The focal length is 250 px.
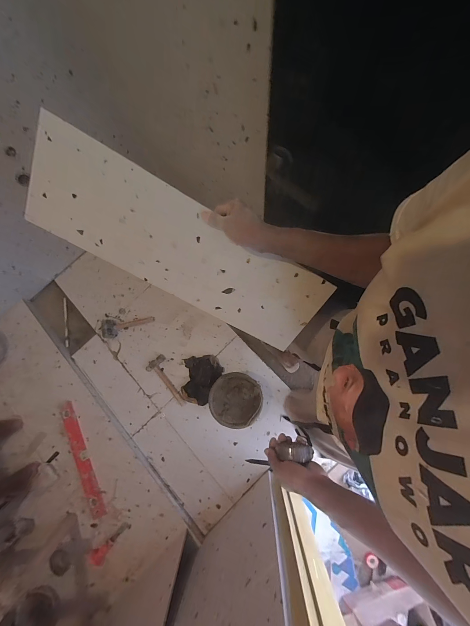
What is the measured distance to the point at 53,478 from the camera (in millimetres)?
1227

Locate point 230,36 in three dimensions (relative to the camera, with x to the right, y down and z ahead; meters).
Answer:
(-0.010, -0.543, 0.481)

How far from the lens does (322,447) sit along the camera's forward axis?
601mm

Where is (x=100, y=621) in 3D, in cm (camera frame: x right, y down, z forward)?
(-61.6, 140.7, 112.1)

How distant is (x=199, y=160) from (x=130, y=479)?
149.0 centimetres

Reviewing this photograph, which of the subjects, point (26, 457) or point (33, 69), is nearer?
point (33, 69)

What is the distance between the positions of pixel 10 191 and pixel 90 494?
1.435m

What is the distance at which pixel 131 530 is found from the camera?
3.809 ft

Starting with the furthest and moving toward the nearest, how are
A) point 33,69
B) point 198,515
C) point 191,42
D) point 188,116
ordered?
point 198,515, point 33,69, point 188,116, point 191,42

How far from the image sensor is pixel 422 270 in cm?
20.4

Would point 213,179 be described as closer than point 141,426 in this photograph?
Yes

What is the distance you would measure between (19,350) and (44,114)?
1478 millimetres

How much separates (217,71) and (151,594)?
5.581 ft

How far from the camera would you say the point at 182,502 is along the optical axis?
1216 millimetres

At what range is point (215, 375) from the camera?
1.326m

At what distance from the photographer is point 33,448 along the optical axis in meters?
1.289

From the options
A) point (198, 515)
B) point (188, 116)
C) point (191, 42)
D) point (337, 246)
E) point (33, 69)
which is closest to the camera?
point (337, 246)

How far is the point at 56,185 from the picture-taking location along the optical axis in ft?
1.419

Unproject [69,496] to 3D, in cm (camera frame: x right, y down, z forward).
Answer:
(-81.5, 90.7, 121.2)

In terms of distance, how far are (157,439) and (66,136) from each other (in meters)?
1.309

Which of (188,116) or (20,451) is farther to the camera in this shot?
(20,451)

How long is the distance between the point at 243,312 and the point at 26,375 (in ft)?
4.913

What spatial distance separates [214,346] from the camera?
140.0cm
